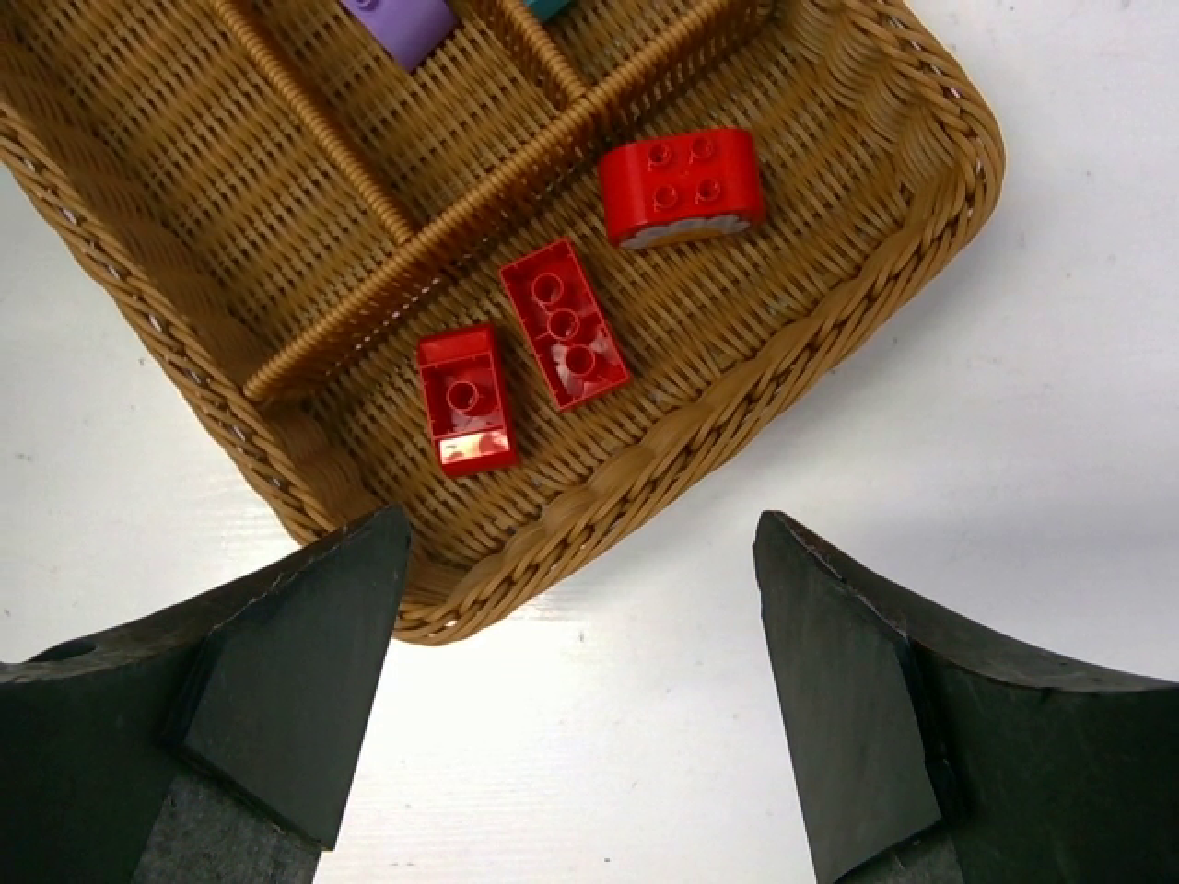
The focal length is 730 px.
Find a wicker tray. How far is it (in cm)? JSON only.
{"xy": [291, 207], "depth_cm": 32.3}
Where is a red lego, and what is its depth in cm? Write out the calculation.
Pixel: (677, 188)
Edges: (605, 201), (758, 175)
Size in the image = sqrt((758 - 605)^2 + (201 - 175)^2) = 155 px
True size: about 5.9 cm
Depth = focal length * true size / size in the image = 730 * 5.9 / 155 = 27.8 cm
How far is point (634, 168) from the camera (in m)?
0.275
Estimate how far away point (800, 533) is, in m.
0.128
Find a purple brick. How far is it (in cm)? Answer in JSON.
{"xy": [402, 32], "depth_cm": 29.8}
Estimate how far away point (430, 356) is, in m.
0.298
